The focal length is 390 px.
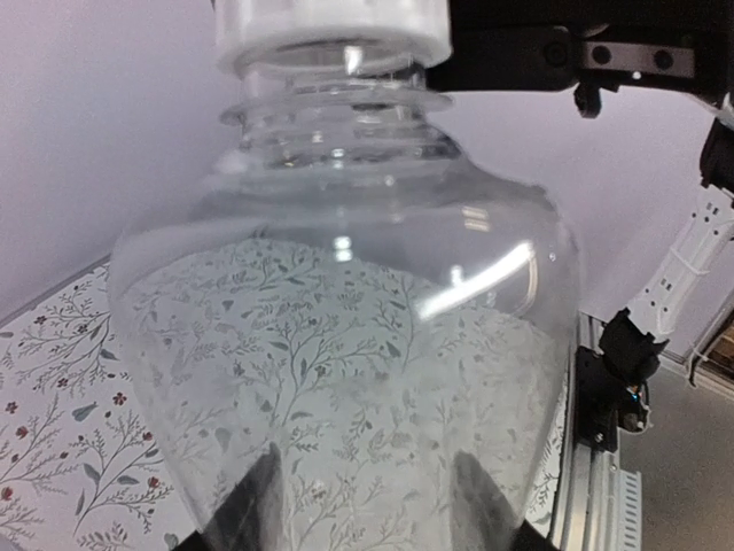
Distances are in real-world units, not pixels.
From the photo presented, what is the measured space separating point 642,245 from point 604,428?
1.120 feet

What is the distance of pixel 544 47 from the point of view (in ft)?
0.304

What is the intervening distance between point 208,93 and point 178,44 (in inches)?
4.89

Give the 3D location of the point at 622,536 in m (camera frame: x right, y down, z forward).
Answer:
(0.297, 0.305, 0.308)

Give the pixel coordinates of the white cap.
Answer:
[333,29]

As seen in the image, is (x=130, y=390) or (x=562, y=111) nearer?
(x=130, y=390)

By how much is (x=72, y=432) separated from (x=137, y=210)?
403 millimetres

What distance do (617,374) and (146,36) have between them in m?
0.827

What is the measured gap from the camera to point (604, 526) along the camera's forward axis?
32.0 centimetres

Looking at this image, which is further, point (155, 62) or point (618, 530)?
point (155, 62)

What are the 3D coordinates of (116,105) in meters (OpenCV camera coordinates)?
(-0.368, -0.246, 0.467)

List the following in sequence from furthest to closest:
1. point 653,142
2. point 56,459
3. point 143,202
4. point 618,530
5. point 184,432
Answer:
point 143,202 > point 653,142 > point 618,530 > point 56,459 > point 184,432

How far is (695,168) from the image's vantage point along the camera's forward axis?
0.472 m

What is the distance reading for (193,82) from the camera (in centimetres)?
58.5

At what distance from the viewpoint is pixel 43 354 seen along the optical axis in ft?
1.211

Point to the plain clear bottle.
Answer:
(344, 344)

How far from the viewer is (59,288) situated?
46.9cm

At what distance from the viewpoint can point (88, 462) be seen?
290mm

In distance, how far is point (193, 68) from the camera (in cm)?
57.1
